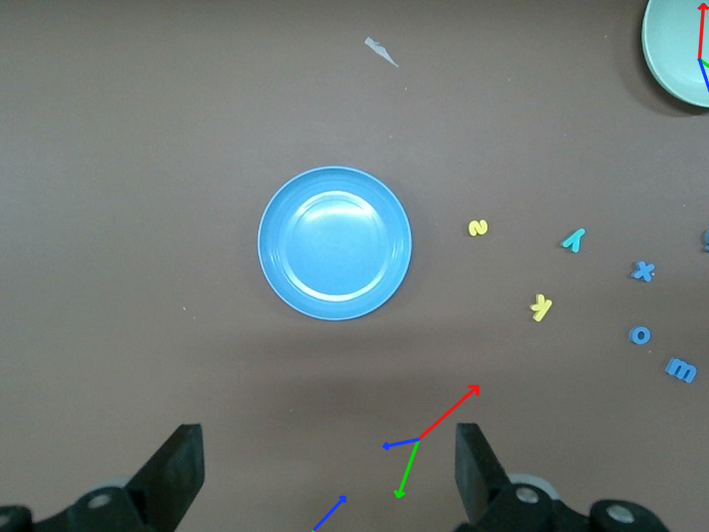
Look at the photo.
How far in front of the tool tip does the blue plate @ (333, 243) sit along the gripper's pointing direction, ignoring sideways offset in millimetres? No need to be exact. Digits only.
412
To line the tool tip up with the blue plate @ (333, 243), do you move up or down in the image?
up
